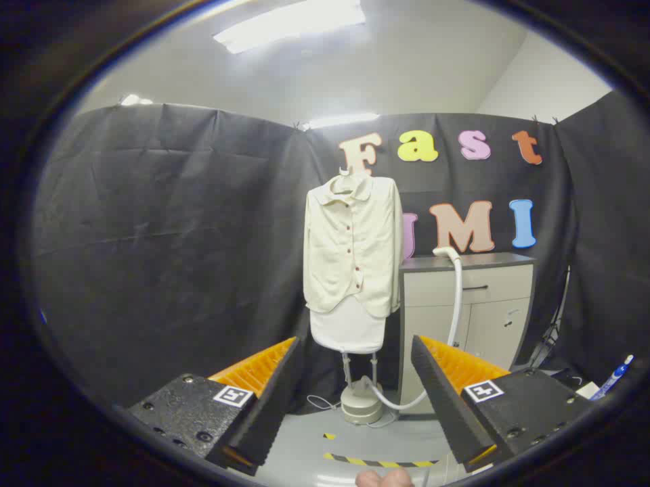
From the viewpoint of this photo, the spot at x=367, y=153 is 115.7cm away.
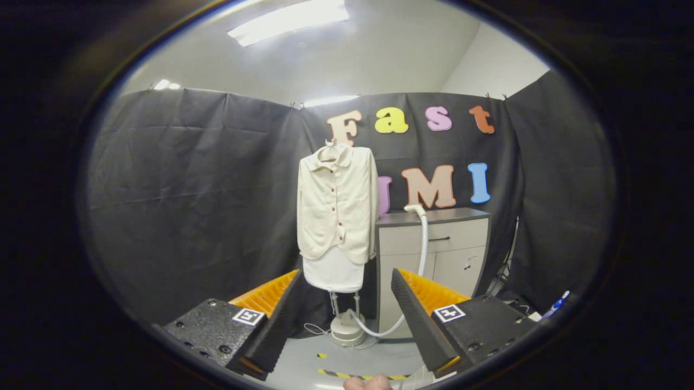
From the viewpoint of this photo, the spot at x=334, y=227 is 80.2cm away.
